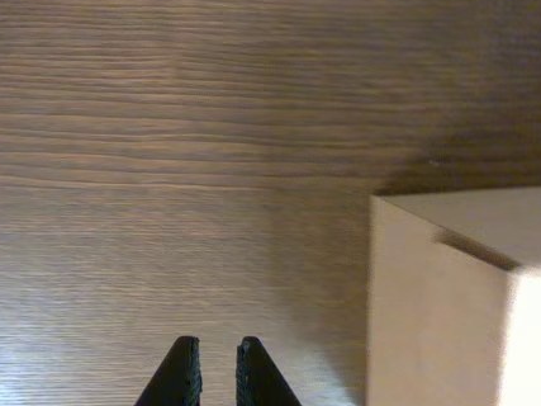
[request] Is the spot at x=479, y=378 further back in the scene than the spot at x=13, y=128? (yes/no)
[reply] no
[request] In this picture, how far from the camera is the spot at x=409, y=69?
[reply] Its depth is about 205 millimetres.
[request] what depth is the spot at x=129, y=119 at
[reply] The camera is 192 millimetres from the spot at x=129, y=119.
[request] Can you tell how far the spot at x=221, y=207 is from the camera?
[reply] Approximately 206 millimetres.
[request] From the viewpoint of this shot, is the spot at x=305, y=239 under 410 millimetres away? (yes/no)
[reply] yes
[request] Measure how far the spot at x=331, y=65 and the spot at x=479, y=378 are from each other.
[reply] I get 142 millimetres.
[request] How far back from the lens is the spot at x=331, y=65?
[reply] Roughly 200 millimetres.
